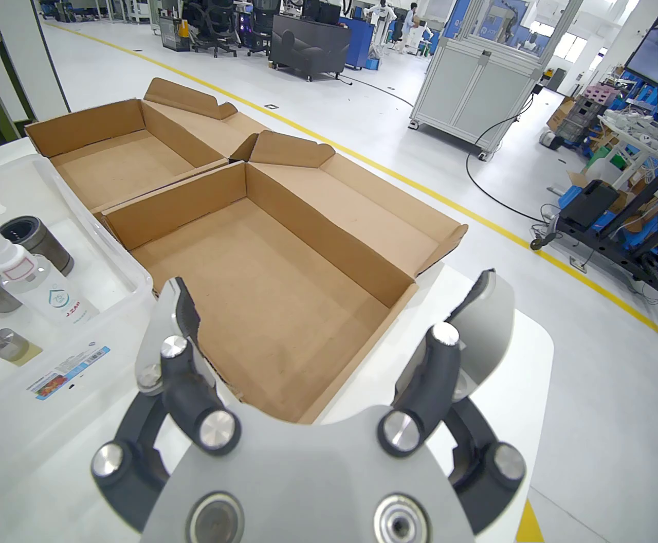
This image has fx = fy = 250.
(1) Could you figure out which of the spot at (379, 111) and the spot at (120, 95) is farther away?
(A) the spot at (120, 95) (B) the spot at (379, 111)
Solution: B
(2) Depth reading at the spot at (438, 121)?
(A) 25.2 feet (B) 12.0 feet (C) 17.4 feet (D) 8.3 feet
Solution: D
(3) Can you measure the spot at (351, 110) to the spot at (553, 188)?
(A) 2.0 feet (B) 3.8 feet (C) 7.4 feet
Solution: C
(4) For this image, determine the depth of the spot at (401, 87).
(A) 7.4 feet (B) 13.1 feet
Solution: B
